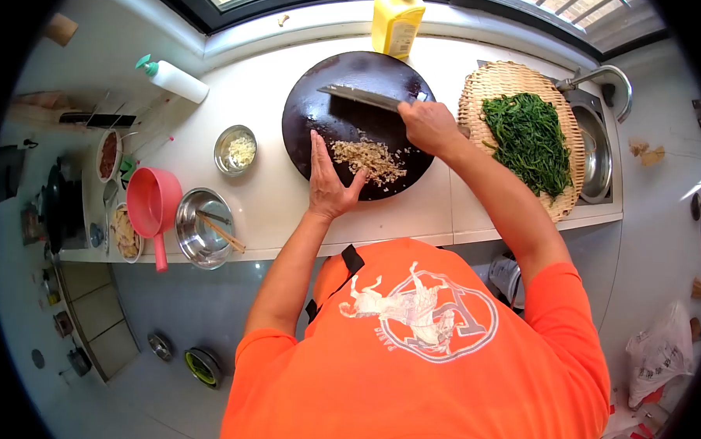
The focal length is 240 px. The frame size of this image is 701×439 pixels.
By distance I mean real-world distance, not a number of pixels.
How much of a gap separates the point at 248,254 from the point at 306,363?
45.4 centimetres

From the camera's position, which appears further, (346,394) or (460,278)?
(460,278)

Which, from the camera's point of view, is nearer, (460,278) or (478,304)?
(478,304)

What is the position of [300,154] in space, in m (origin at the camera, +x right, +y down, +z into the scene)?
(-0.112, -0.148, 0.520)

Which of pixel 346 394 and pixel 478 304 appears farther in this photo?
pixel 478 304

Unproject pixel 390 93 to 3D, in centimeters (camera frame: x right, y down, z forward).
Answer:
(9.2, -29.3, 49.6)

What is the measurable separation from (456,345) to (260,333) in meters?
0.27

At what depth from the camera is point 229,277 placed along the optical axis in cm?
148.7

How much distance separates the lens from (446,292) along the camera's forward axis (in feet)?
0.91

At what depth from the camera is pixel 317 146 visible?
457 millimetres

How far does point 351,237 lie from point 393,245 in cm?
17.6

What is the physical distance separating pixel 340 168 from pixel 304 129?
0.12 metres

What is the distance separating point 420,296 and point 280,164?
0.48 m

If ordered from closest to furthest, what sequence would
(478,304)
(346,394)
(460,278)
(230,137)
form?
(346,394)
(478,304)
(460,278)
(230,137)

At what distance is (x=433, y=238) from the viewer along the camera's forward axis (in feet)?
1.88

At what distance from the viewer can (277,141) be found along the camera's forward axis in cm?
59.1

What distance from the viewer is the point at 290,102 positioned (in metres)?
0.50

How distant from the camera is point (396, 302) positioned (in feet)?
0.95

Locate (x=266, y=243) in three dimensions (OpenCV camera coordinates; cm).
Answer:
(-22.7, 6.3, 61.6)

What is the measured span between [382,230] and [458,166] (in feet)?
0.89

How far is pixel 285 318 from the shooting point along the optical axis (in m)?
0.38

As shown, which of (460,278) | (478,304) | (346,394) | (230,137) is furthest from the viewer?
(230,137)

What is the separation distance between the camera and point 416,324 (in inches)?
9.88
